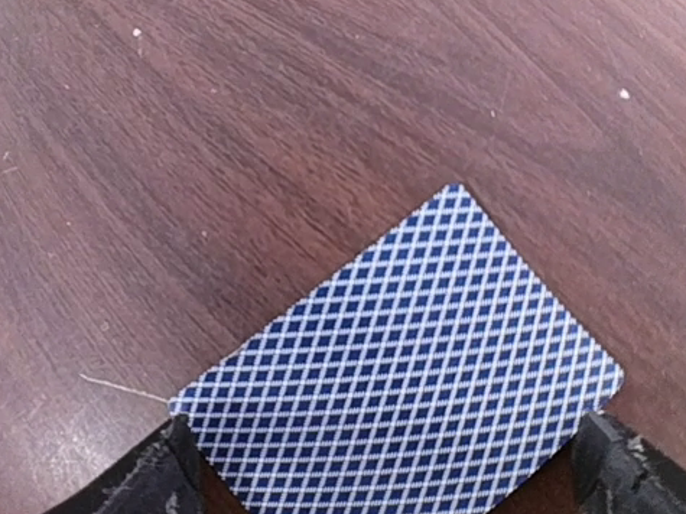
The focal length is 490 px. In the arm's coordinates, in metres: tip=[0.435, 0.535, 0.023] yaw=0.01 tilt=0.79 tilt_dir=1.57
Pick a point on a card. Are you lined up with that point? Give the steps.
Card: pixel (412, 390)
Where the gripper would land if lowered straight down: (390, 449)
Offset right in the picture ≈ 0.005 m
Offset up in the picture ≈ 0.013 m
Picture right, in the arm's axes = (cos(yaw), sin(yaw)) = (cos(0.01), sin(0.01)) = (1.000, 0.010)
Picture up, in the arm's axes = (-sin(yaw), cos(yaw)) = (-0.010, 1.000)
Move = offset right × picture right + offset up × picture up = 0.005 × (1.000, 0.010) + 0.013 × (-0.010, 1.000) = (0.005, 0.013) m
Goal = tip + move = (0.435, 0.535) + (0.005, 0.013) = (0.440, 0.548) m
Length of the move = √(0.005² + 0.013²) = 0.014 m
Lined up (within 0.02 m)? 0.014 < 0.02, so yes
